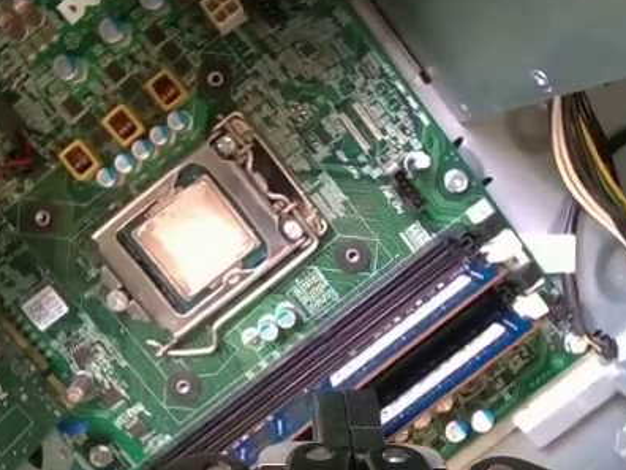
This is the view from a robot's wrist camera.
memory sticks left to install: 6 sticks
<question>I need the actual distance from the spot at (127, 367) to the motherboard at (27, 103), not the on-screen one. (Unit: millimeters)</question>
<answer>About 96 mm.</answer>
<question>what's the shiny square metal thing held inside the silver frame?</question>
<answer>a cpu</answer>
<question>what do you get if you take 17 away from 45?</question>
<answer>taking 17 away from 45 leaves 28.</answer>
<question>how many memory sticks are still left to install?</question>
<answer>6 sticks</answer>
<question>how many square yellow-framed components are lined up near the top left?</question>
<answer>three</answer>
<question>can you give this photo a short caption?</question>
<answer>gripper reaching into an open computer</answer>
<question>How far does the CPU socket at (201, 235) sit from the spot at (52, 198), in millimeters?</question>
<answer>About 52 mm.</answer>
